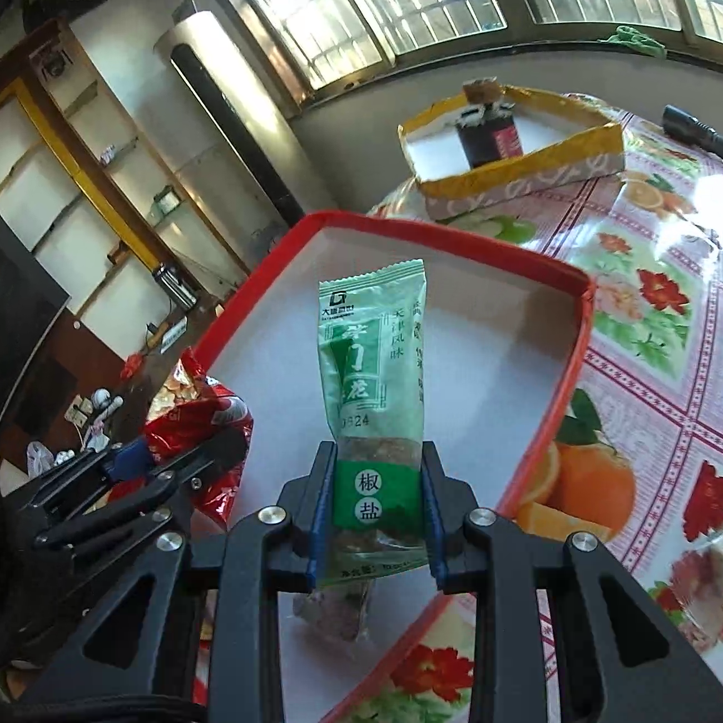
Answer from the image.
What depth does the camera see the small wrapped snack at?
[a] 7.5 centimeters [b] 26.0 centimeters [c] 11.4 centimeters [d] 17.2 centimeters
[c] 11.4 centimeters
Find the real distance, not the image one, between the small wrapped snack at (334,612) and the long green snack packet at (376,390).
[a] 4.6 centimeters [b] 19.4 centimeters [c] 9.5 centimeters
[c] 9.5 centimeters
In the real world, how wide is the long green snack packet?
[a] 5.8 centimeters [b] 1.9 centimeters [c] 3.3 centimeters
[c] 3.3 centimeters
